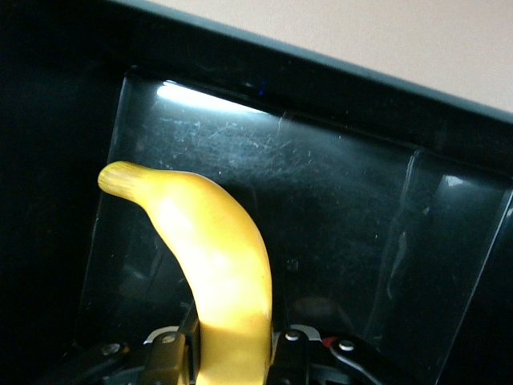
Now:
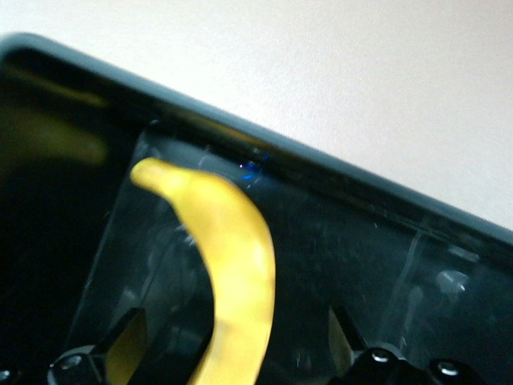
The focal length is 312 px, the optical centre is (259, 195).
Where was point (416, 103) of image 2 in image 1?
[364, 22]
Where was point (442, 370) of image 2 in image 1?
on the gripper
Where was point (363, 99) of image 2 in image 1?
[317, 23]
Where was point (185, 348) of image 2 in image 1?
hidden
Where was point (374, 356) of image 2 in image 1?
on the gripper
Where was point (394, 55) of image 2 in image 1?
out of view
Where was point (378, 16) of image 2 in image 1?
out of view
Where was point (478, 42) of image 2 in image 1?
out of view
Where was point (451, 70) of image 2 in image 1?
out of view
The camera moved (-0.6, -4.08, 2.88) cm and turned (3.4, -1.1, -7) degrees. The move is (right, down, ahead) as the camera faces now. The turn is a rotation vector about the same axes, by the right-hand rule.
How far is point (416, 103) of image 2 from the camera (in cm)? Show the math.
Same point in image 1: (364, 22)
Lens distortion: small
Corrected for the turn = (364, 22) rotated by (-3.4, 1.1, 7) degrees = (386, 58)
Disparity in y = 58 − 103 = -45 px
Pixels from centre = 58 − 195 = -137 px
Depth = (focal length × move down − pixels from centre × move ahead) / disparity = (312 × (-4.08) − (-137) × 2.88) / (-45) = (-1272.96 − (-394.56)) / (-45) = -878.4 / (-45) = 19.5 cm
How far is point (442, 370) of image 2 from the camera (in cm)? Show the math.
Same point in image 1: it moves with the camera, so can't triangulate
Depth by eye ≈ 9.5 cm
